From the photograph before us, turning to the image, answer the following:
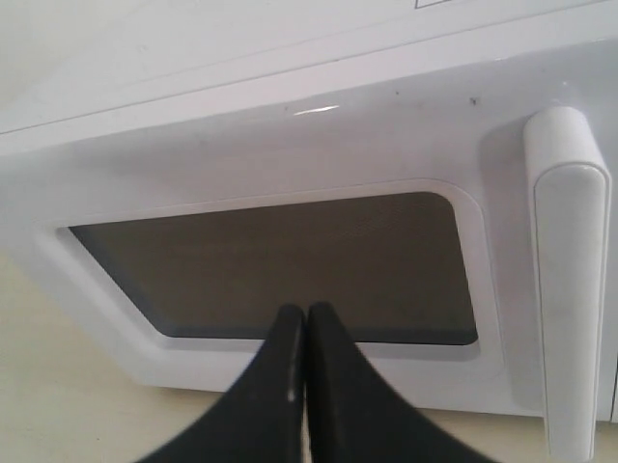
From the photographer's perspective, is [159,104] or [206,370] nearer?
[159,104]

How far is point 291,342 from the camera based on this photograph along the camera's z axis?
94mm

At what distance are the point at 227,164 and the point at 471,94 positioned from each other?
0.333 feet

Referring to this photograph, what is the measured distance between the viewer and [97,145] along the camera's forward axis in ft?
0.719

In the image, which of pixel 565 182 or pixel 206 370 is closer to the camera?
pixel 565 182

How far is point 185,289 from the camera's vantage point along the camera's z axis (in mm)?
311

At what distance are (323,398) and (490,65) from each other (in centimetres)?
12.4

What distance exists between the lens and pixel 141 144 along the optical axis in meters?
0.209

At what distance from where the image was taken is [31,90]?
332 mm

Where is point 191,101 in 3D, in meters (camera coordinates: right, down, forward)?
(-0.052, -0.050, 0.216)

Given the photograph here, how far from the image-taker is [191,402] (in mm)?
412

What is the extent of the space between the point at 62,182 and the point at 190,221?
6.5 centimetres

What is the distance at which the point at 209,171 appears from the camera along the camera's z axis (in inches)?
8.25

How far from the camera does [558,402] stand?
0.209m

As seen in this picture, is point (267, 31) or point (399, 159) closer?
point (399, 159)

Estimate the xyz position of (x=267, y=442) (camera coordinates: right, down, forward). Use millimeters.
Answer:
(-5, 30, 62)

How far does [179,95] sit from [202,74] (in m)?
0.021

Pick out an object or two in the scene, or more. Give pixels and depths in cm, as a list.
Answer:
- handle [569,281]: 16.3 cm
